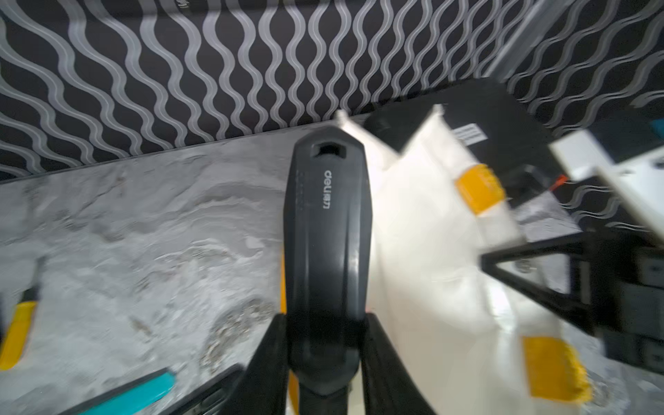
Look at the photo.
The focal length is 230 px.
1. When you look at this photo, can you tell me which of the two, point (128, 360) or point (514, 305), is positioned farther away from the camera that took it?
point (128, 360)
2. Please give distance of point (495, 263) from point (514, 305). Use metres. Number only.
0.041
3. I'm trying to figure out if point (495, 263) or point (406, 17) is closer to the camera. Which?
point (495, 263)
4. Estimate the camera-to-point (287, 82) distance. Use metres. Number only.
0.448
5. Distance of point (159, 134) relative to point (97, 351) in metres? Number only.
0.340
